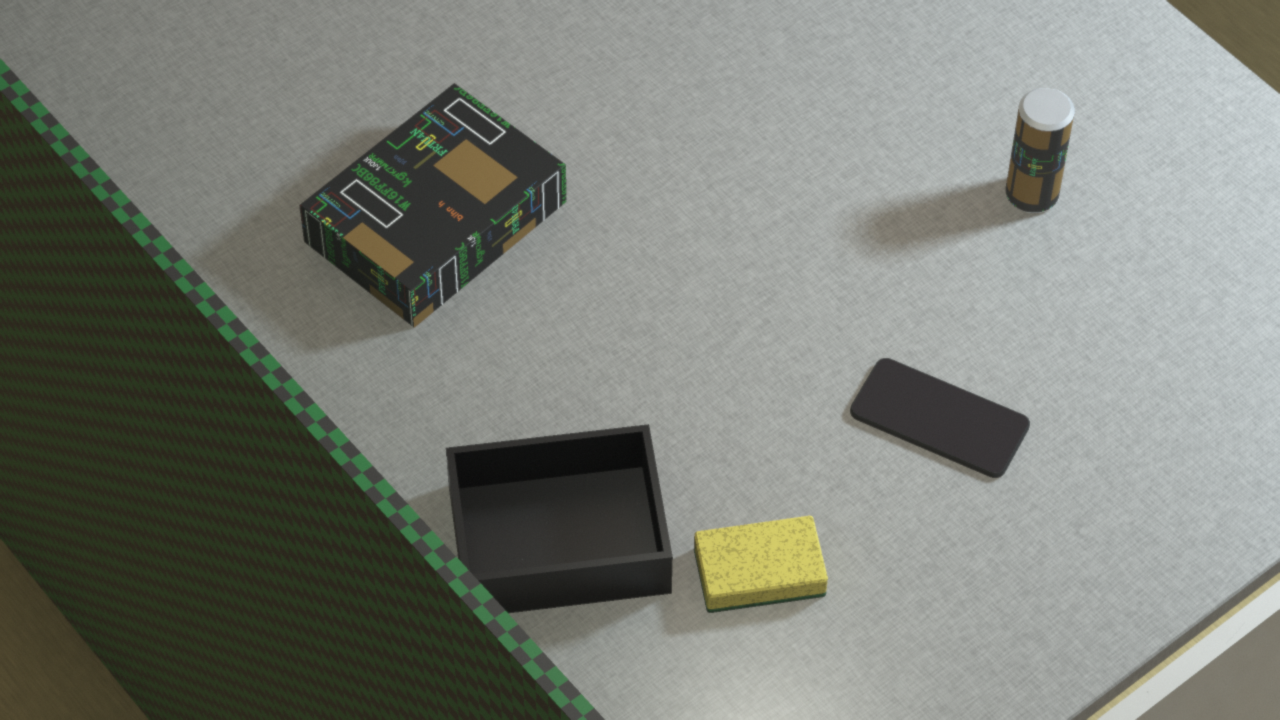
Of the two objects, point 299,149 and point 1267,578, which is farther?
point 299,149

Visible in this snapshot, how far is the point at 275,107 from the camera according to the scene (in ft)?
10.340

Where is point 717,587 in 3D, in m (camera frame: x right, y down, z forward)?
(0.069, 0.202, 2.792)

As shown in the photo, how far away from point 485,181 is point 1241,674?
854mm

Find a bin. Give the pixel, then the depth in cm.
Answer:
(562, 518), 286.5 cm

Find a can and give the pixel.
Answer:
(1039,150)

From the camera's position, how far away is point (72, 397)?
10.212ft

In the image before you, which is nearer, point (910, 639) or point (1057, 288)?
point (910, 639)

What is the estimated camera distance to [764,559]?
9.218 feet

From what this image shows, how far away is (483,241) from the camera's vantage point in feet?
9.835

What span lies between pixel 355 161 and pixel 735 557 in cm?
56.2

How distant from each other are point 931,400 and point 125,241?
0.773 meters

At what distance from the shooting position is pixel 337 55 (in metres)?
3.193

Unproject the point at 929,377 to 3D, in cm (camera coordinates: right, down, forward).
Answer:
(27.2, 1.6, 295.3)

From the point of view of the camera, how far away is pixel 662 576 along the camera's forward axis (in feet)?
9.173

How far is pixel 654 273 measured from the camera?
3.033 m

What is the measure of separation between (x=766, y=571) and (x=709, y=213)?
1.421 ft

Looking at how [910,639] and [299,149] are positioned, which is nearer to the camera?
[910,639]

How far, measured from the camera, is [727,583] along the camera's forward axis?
279.5 centimetres
